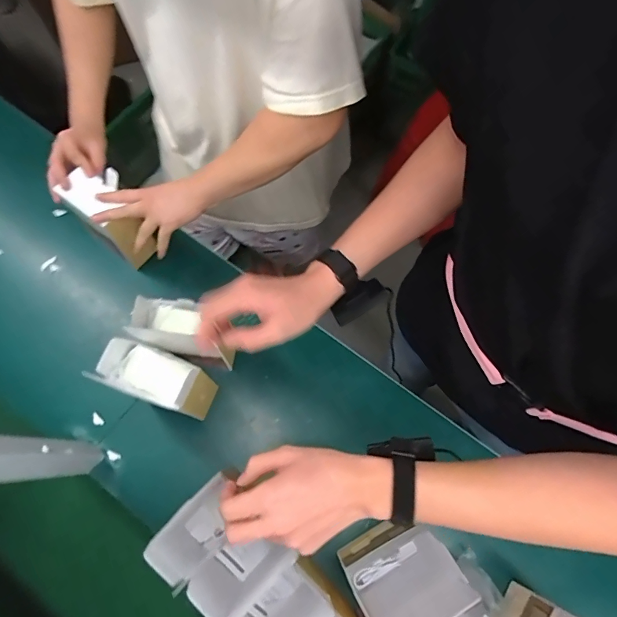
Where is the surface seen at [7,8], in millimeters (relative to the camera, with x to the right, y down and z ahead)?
(-1380, -1375, 1928)

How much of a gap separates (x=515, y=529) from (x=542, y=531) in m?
0.02

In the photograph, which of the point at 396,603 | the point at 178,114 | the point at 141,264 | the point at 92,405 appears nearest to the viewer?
the point at 396,603

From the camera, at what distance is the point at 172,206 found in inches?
25.96

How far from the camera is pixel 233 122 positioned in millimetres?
656

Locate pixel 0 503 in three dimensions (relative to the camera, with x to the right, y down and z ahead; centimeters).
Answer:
(-50.3, 31.9, 68.6)

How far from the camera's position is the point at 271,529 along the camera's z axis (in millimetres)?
382

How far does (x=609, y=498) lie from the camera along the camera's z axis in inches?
13.38

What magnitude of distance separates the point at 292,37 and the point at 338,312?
30.7 cm

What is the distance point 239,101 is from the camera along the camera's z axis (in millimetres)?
615

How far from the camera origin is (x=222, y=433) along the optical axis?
0.73 metres

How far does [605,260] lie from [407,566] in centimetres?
55.7

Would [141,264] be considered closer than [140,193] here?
No

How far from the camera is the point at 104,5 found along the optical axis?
70.7 centimetres

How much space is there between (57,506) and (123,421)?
0.20 meters

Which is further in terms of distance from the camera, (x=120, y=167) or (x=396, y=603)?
(x=120, y=167)

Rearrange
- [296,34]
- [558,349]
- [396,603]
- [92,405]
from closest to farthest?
[558,349] < [296,34] < [396,603] < [92,405]

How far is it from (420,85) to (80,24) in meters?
1.13

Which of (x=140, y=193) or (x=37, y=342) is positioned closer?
(x=140, y=193)

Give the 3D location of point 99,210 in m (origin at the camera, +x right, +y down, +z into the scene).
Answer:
(-0.342, -0.160, 0.686)

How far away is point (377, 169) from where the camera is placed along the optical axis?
1.57 meters

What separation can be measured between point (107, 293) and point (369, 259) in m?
0.56

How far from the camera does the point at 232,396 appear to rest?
0.74 m
